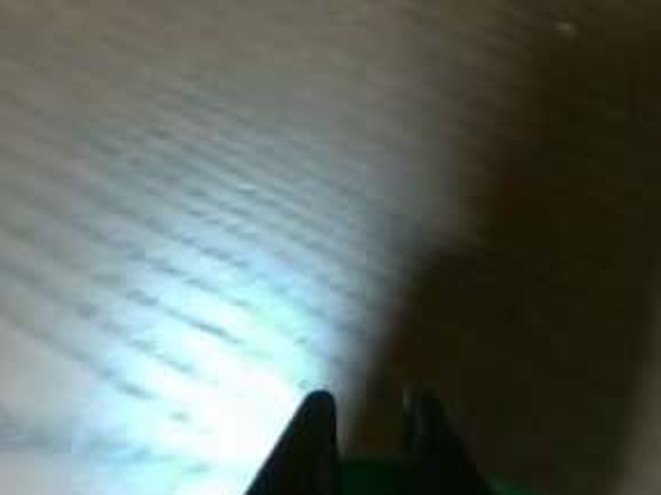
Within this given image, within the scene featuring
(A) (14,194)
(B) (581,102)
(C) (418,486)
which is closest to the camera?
(C) (418,486)

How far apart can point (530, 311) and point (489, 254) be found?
0.015 meters

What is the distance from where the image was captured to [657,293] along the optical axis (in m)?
0.149

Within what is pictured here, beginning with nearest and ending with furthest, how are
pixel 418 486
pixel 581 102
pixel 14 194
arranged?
pixel 418 486 → pixel 581 102 → pixel 14 194

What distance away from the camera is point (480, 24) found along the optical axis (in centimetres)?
14.4

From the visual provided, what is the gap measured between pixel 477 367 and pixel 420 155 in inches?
1.80

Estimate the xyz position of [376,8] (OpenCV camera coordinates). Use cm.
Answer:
(0.9, -4.8, 14.6)

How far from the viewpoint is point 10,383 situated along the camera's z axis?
17.4 centimetres

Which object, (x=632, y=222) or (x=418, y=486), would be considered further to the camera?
(x=632, y=222)

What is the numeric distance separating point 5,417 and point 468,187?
11.7cm

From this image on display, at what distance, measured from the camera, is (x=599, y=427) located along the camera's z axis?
156mm

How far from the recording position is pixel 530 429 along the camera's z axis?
0.518 feet

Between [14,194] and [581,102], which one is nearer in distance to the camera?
[581,102]

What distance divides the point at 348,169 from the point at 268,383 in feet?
0.163

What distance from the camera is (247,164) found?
0.156 metres

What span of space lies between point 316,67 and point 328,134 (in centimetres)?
1.4

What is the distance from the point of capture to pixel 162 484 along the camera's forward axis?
173 millimetres

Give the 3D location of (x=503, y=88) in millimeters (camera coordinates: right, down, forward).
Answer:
(34, -32, 145)

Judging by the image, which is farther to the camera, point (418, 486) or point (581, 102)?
point (581, 102)

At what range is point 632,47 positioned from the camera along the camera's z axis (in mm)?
140

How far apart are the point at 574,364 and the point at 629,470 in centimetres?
2.5

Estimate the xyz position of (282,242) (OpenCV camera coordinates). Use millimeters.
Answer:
(-10, -1, 158)

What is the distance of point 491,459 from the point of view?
0.161 metres
